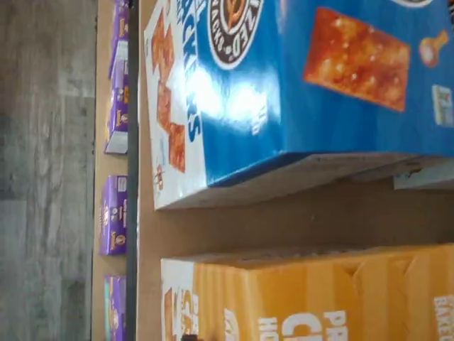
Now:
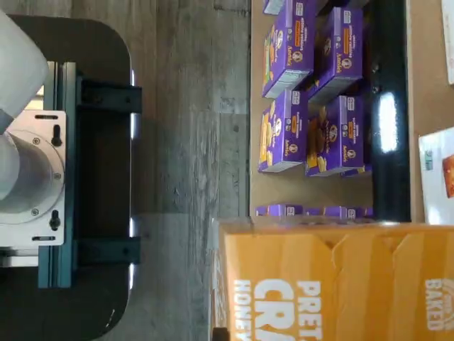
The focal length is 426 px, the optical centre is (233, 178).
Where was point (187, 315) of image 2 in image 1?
[23, 312]
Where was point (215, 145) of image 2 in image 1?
[59, 128]
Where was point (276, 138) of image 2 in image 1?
[111, 110]
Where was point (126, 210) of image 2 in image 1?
out of view
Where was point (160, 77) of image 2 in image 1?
out of view
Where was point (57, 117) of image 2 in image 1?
out of view
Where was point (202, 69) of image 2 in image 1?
[46, 48]
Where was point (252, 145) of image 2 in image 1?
[98, 126]
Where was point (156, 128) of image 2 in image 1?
out of view
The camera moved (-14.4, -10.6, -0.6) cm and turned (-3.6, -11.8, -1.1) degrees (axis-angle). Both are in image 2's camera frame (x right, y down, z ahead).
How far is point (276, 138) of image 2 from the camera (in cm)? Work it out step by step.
Same point in image 1: (111, 110)
Lens distortion: small
Without the rotation = (111, 110) rotated by (3.6, 11.8, 1.1) degrees = (203, 84)
Parallax in x = 203 - 276 = -73 px
Pixels from centre = 203 - 233 = -30 px
Depth = (focal length × move right - pixels from centre × move ahead) / parallax = (426 × (-14.4) - (-30) × (-0.6)) / (-73) = (-6134.4 - 18) / (-73) = -6152.4 / (-73) = 84.3 cm
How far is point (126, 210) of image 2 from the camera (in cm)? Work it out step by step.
Same point in image 1: out of view, so can't triangulate
Depth by eye ≈ 69.1 cm
